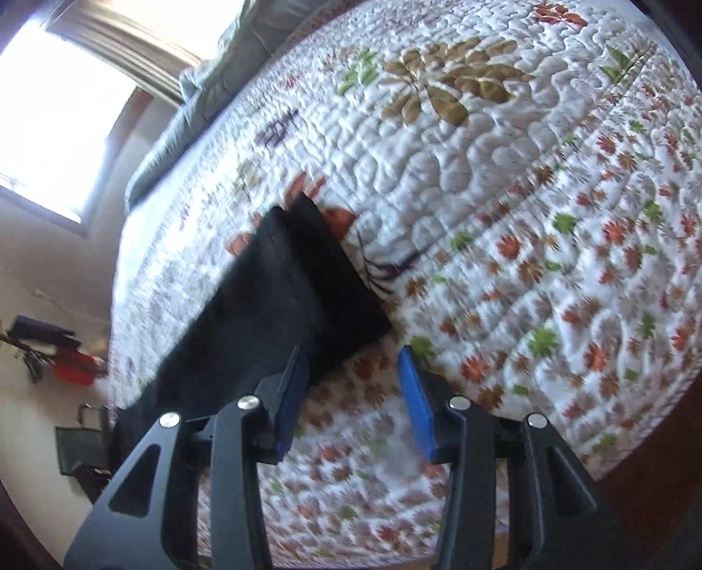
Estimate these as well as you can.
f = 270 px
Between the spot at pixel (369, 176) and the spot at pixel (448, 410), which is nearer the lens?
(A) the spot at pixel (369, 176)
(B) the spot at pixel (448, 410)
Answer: B
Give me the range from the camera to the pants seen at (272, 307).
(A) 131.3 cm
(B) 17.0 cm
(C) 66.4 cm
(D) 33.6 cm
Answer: B
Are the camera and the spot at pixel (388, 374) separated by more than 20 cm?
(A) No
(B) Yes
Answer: A
